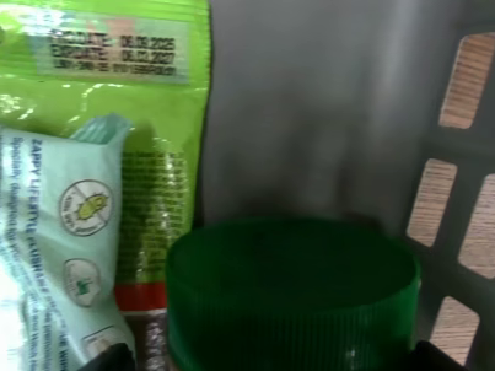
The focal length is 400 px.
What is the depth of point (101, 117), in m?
0.101
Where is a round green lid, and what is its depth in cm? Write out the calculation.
Location: (292, 289)
Edges: (168, 315), (413, 315)
Span in pixels = 413 − 168 = 245 px
Physical span ≈ 5.3 cm
Distance from the camera = focal length × physical span / span in pixels = 400 × 5.3 / 245 = 8.7 cm
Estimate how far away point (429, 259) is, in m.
0.125
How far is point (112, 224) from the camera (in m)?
0.095
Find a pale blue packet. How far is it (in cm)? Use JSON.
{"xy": [0, 317], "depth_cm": 8.8}
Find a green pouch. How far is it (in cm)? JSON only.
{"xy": [31, 65], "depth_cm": 10.4}
